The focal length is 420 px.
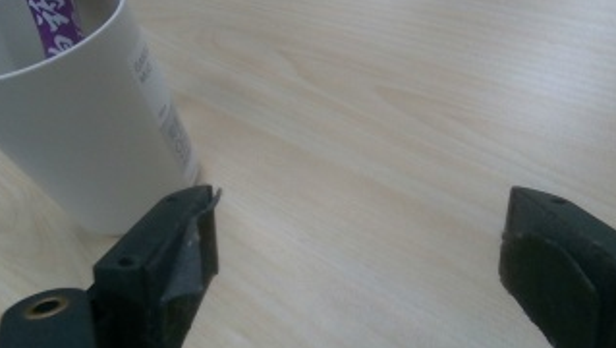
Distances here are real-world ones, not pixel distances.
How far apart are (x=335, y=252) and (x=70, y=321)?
0.137 meters

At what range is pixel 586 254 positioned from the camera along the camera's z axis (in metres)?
0.070

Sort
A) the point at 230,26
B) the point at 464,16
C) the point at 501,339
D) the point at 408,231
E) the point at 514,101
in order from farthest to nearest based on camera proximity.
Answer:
the point at 230,26, the point at 464,16, the point at 514,101, the point at 408,231, the point at 501,339

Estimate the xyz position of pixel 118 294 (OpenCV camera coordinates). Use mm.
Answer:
(-30, 19, 67)

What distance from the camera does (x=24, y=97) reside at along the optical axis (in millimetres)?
145

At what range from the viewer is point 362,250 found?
18.7 cm

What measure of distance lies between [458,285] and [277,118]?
5.61 inches

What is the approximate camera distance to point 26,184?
0.251 m

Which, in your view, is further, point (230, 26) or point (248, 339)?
point (230, 26)

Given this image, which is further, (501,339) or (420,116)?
(420,116)

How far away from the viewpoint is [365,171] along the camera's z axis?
0.714 feet

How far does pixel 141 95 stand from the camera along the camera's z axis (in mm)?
172

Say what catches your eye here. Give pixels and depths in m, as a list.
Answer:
- white cup (56, 109): 0.152 m

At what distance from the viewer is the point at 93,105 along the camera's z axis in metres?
0.159

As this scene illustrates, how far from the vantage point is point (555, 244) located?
0.077m

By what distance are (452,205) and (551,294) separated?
0.392 feet

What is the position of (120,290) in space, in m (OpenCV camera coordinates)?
(-0.030, 0.018, 0.067)
